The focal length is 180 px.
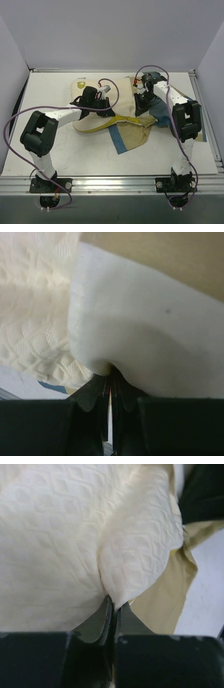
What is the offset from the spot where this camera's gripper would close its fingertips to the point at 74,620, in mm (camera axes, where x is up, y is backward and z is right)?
(-22, -22, -40)

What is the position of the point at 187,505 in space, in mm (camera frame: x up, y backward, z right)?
(74, -188, 80)

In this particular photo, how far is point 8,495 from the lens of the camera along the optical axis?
0.150 m

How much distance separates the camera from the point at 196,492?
0.578ft

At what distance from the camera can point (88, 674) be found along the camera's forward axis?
53 millimetres

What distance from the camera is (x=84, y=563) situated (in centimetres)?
17.0

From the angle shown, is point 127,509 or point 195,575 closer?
point 127,509

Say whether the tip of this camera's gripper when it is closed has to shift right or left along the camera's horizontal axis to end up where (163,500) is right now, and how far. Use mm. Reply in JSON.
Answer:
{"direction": "right", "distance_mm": 47}

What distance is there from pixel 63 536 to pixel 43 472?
0.181 feet

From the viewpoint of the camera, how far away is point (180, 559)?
284 millimetres

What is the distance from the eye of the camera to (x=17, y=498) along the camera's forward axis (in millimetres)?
152

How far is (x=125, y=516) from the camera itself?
181 mm

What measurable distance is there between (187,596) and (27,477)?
0.292 metres

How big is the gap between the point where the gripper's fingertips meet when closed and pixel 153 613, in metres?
0.129

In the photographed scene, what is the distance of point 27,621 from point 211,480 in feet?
0.681

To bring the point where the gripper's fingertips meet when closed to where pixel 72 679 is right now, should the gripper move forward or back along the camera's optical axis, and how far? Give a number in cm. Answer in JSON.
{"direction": "back", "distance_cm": 11.1}

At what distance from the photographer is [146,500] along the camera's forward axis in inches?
7.24

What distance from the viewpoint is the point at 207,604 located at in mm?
363

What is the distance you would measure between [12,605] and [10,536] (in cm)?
5.6

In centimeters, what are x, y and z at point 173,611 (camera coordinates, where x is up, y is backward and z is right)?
(-5.6, -28.3, 9.8)

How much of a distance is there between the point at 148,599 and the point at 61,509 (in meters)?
0.158

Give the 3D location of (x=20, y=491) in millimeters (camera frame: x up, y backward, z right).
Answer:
(68, -153, -74)

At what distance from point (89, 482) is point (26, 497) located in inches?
2.33

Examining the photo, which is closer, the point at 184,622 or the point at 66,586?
the point at 66,586
